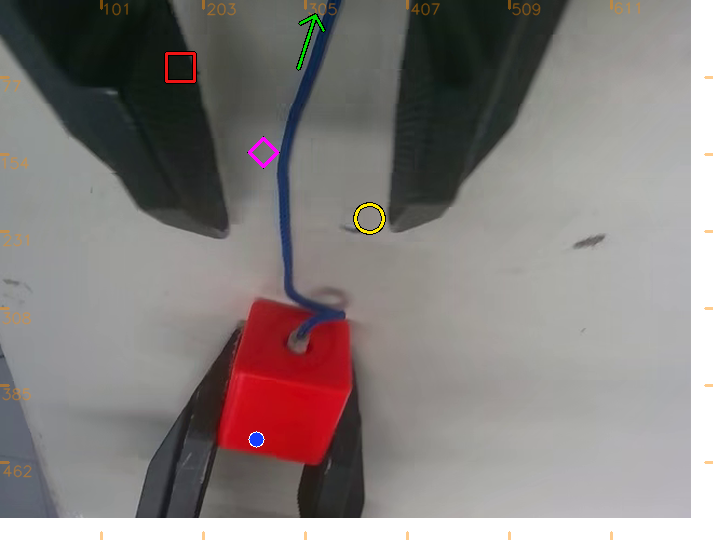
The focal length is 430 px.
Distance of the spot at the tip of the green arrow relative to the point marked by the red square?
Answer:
It comes to 3.0 centimeters.
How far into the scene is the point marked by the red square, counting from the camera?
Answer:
The depth is 7.3 centimeters.
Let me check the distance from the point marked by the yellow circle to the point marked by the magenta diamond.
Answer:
Around 3.1 centimeters.
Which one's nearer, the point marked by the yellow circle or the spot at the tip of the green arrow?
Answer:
The spot at the tip of the green arrow is nearer the lens.
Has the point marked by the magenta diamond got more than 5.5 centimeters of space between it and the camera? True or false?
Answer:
true
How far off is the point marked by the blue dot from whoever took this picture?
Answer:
About 11.1 centimeters from the camera.
